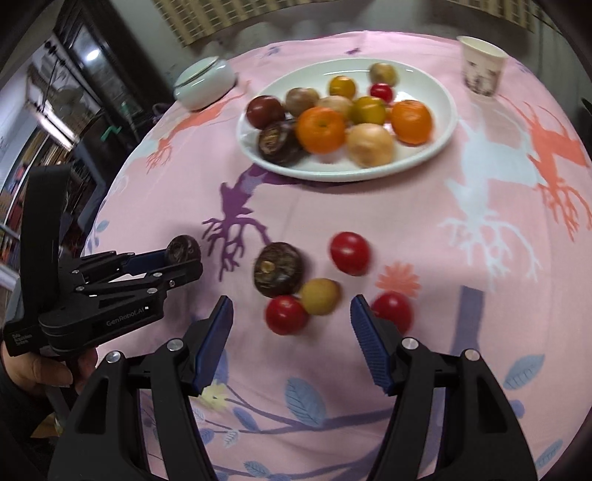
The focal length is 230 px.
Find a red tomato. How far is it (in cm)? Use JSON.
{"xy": [286, 315], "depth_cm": 14.8}
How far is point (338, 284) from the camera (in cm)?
16.8
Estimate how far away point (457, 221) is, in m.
0.15
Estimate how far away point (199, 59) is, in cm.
88.7
